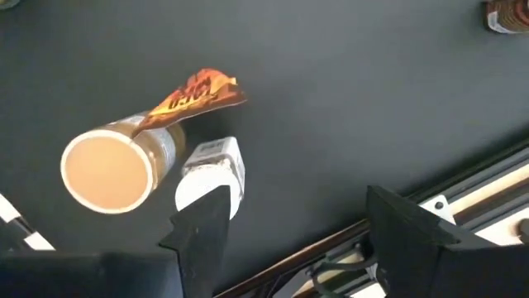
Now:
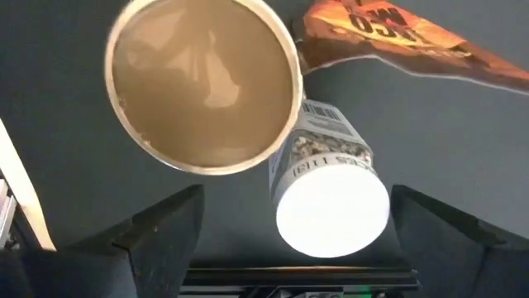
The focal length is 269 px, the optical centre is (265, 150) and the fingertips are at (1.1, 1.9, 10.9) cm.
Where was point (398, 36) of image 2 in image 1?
[190, 100]
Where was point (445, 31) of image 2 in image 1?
[224, 77]
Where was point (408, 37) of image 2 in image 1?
[197, 97]
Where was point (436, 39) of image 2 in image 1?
[214, 88]
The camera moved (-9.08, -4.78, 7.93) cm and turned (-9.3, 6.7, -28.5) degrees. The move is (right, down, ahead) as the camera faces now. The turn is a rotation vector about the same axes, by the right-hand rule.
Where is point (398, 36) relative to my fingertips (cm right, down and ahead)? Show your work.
Match in image 1: (190, 100)
Lens distortion: small
Corrected for the turn = (190, 100) rotated by (9.3, -6.7, 28.5) degrees = (199, 11)
Parallax in x = 199 − 398 = -199 px
Pixels from centre = 199 − 265 = -66 px
Depth = (focal length × move right − pixels from centre × move ahead) ÷ parallax = (269 × (-9.08) − (-66) × 7.93) ÷ (-199) = (-2442.52 − (-523.38)) ÷ (-199) = -1919.14 ÷ (-199) = 9.6 cm
Right of the camera = (x − centre x) × depth ÷ focal length = (398 − 265) × 9.6 ÷ 269 = 4.7 cm
Down from the camera = (y − centre y) × depth ÷ focal length = (36 − 150) × 9.6 ÷ 269 = -4.1 cm
From the fingertips = (right, down, depth) − fingertips = (4.7, -4.1, 9.6) − (1.1, 1.9, 10.9) = (3.6, -6.0, -1.3) cm
Between the fingers? no
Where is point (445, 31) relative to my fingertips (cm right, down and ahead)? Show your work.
Match in image 1: (224, 77)
Lens distortion: small
Corrected for the turn = (224, 77) rotated by (9.3, -6.7, 28.5) degrees = (243, 8)
Parallax in x = 243 − 445 = -202 px
Pixels from centre = 243 − 265 = -22 px
Depth = (focal length × move right − pixels from centre × move ahead) ÷ parallax = (269 × (-9.08) − (-22) × 7.93) ÷ (-202) = (-2442.52 − (-174.46)) ÷ (-202) = -2268.06 ÷ (-202) = 11.2 cm
Right of the camera = (x − centre x) × depth ÷ focal length = (445 − 265) × 11.2 ÷ 269 = 7.5 cm
Down from the camera = (y − centre y) × depth ÷ focal length = (31 − 150) × 11.2 ÷ 269 = -5.0 cm
From the fingertips = (right, down, depth) − fingertips = (7.5, -5.0, 11.2) − (1.1, 1.9, 10.9) = (6.4, -6.9, 0.3) cm
Between the fingers? no
